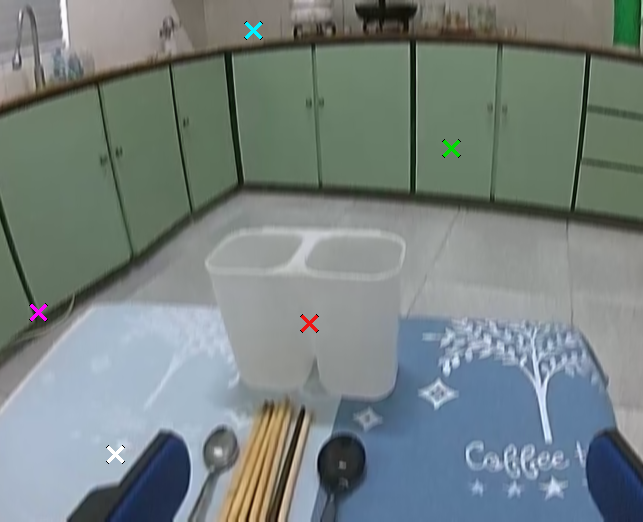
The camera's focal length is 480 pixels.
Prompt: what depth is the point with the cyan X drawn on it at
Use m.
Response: 2.68 m

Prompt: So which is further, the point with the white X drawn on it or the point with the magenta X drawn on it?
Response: the point with the magenta X drawn on it

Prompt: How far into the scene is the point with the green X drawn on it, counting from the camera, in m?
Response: 2.02 m

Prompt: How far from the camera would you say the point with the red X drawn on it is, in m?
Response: 0.37 m

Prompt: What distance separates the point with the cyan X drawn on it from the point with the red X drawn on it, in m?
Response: 2.77 m

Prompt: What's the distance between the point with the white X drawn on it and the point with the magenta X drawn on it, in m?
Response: 1.38 m

